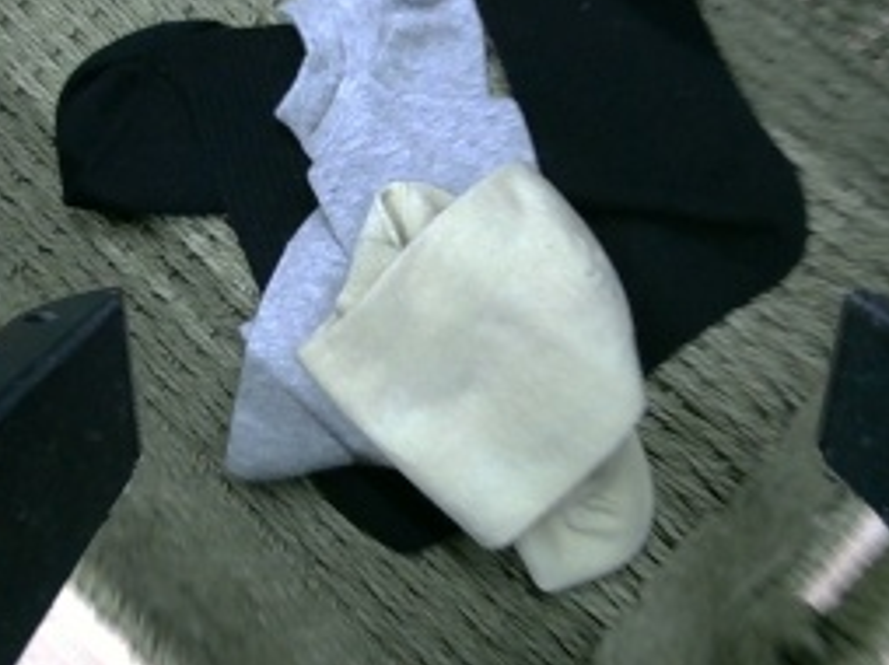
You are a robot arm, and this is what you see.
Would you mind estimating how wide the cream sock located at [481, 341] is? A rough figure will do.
~8 cm.
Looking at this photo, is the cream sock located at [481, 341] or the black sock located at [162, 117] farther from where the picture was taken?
The black sock.
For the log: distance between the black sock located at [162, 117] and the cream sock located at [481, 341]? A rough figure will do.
~14 cm.
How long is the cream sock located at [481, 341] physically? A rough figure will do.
~12 cm.
